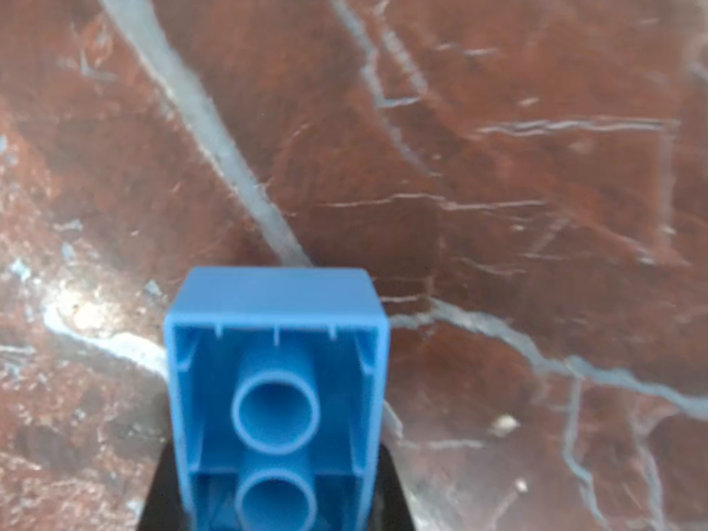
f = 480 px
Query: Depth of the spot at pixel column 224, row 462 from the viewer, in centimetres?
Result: 8.0
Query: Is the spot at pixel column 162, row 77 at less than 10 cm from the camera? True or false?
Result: true
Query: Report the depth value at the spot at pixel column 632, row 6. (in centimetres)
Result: 9.2
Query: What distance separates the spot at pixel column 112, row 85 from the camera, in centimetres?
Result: 8.5
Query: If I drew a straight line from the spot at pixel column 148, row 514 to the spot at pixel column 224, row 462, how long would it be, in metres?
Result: 0.013
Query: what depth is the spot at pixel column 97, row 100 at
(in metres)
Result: 0.085
